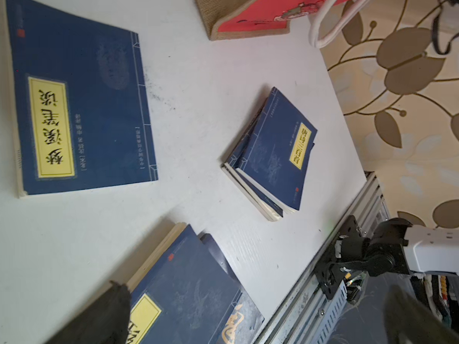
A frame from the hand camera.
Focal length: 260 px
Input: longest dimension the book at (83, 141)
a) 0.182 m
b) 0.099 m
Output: a
